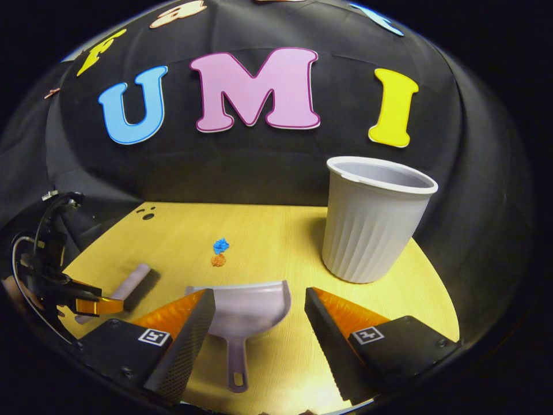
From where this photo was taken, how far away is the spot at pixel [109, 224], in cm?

57.4 cm

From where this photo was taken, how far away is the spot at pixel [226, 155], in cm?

53.2 cm

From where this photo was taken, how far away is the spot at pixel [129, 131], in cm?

42.2 cm

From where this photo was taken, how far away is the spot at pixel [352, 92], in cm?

41.1 cm

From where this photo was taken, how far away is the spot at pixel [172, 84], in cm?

37.0 cm

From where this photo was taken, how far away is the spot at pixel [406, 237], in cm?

27.6 cm

